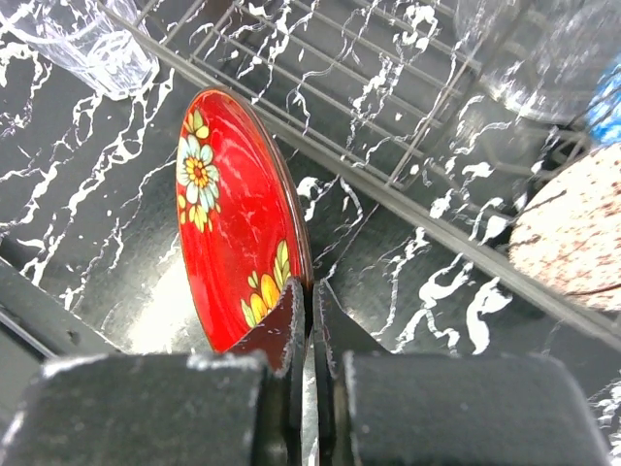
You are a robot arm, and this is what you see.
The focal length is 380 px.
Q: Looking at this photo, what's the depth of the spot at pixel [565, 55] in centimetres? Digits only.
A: 33.2
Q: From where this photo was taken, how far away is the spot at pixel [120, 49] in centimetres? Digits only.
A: 28.2
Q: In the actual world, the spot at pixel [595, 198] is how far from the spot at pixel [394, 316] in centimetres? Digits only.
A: 16.5
